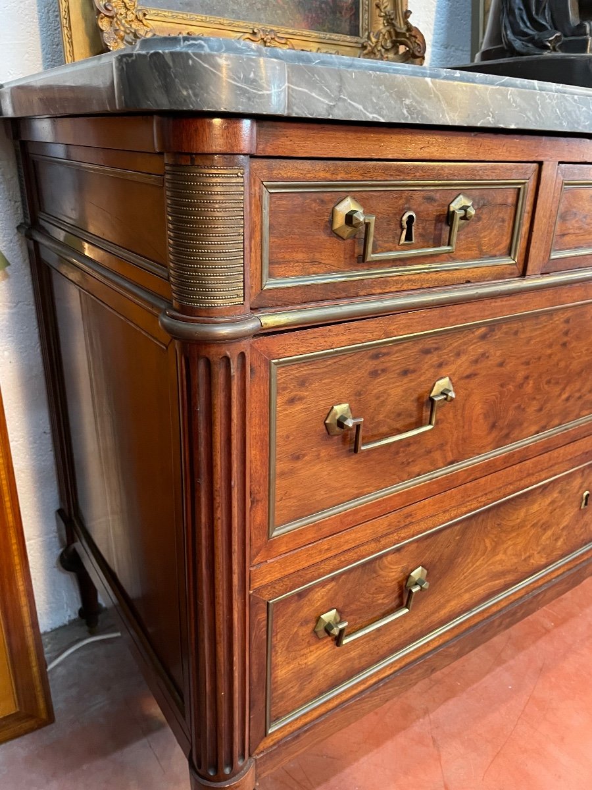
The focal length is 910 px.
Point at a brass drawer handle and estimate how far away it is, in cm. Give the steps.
Position in the image: (359, 217)
Edges: (332, 228), (471, 218)
Apparent span = sqrt((471 - 332)**2 + (228 - 218)**2) = 139 px
Physical span ~ 14.6 cm
Depth = focal length * physical span / apparent span = 910 * 14.6 / 139 = 95.6 cm
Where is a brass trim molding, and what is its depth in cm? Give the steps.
Position in the image: (384, 188)
Edges: (261, 240), (524, 212)
Apparent span = sqrt((524 - 261)**2 + (240 - 212)**2) = 264 px
Physical span ~ 28.2 cm
Depth = focal length * physical span / apparent span = 910 * 28.2 / 264 = 97.2 cm
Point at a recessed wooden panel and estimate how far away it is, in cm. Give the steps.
Position in the image: (125, 459)
Edges: (91, 295), (179, 690)
Apparent span = sqrt((179 - 91)**2 + (690 - 295)**2) = 405 px
Physical span ~ 52.9 cm
Depth = focal length * physical span / apparent span = 910 * 52.9 / 405 = 118.9 cm
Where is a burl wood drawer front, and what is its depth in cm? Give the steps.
Position in the image: (384, 226)
Edges: (254, 236), (529, 214)
Apparent span = sqrt((529 - 254)**2 + (236 - 214)**2) = 276 px
Physical span ~ 29.6 cm
Depth = focal length * physical span / apparent span = 910 * 29.6 / 276 = 97.6 cm
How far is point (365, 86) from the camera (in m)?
0.884
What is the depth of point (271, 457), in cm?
99.6
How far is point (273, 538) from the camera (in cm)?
103.9
